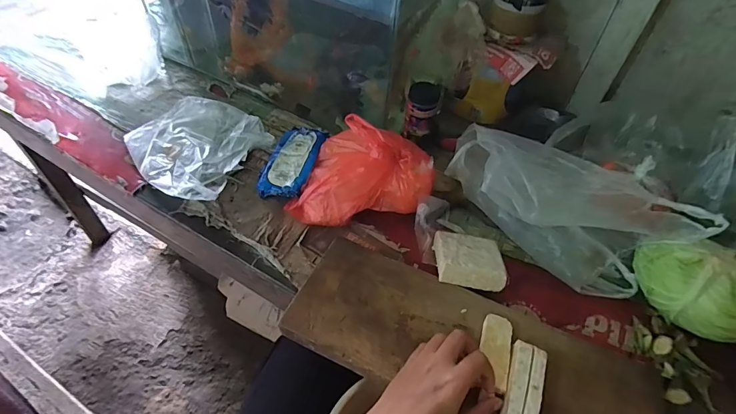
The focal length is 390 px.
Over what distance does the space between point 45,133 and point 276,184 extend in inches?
17.64

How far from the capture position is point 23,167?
5.054ft

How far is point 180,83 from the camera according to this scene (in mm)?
825

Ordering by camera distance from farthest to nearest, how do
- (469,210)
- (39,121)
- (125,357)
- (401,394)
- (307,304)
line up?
(125,357), (39,121), (469,210), (307,304), (401,394)

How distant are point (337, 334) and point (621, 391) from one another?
0.319 metres

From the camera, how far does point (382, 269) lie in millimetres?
511

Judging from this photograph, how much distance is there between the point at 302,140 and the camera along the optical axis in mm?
654

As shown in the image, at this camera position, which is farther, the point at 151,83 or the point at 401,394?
the point at 151,83

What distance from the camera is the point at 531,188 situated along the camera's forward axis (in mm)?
517

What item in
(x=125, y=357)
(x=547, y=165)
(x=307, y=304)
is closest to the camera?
(x=307, y=304)

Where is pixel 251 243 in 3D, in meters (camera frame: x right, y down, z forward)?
(-0.171, 0.053, 0.566)

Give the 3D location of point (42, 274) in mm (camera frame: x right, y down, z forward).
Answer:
(-1068, 222, 1272)

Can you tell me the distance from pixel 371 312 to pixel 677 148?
24.01 inches

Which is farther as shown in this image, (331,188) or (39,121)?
(39,121)

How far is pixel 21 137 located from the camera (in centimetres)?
98.2

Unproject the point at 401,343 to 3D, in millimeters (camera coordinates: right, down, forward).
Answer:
(39, 159, 452)

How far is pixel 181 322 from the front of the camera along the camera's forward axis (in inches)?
46.53

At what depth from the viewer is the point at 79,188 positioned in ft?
3.870

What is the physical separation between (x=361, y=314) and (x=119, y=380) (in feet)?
3.179

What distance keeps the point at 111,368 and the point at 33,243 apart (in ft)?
2.065

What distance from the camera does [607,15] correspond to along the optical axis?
684 millimetres

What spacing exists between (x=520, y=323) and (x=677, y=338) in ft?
0.662

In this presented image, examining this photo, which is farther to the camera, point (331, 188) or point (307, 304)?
point (331, 188)
